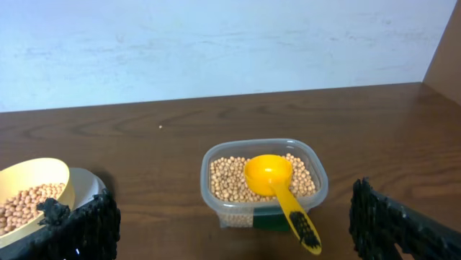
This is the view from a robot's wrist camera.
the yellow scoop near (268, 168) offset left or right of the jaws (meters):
right by 0.054
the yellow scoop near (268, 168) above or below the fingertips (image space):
above
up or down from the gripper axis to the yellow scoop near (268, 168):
down
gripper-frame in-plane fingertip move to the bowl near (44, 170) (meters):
left by 0.264, then down by 0.121
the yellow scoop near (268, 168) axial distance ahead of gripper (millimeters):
201
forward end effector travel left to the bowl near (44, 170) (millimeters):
202
